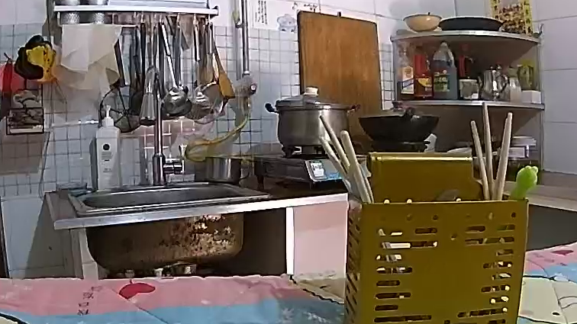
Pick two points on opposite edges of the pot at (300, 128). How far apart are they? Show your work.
True size ≈ 25.0 cm
Opposite edges: (278, 132), (347, 104)
Apparent size = √((347 - 278)² + (132 - 104)²) = 74 px
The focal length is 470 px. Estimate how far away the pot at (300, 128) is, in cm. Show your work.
Distance = focal length × true size / apparent size = 470 × 25.0 / 74 = 158.8 cm
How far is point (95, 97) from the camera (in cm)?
158.4
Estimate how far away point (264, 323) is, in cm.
42.8
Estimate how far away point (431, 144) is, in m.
2.039
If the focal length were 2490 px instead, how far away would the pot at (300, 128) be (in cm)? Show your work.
Distance = focal length × true size / apparent size = 2490 × 25.0 / 74 = 841.2 cm
